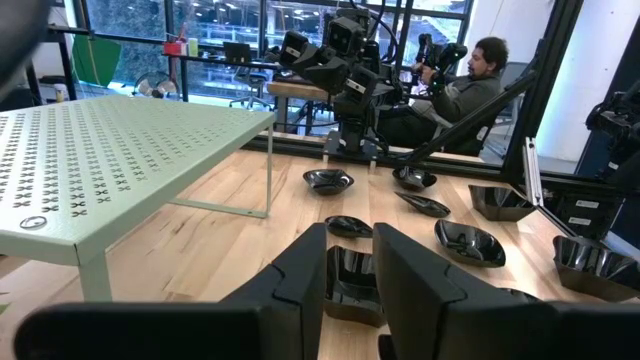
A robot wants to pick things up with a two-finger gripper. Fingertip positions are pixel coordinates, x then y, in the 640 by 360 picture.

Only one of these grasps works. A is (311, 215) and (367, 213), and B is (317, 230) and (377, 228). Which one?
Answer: B

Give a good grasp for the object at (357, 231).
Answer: [[322, 226], [373, 234]]

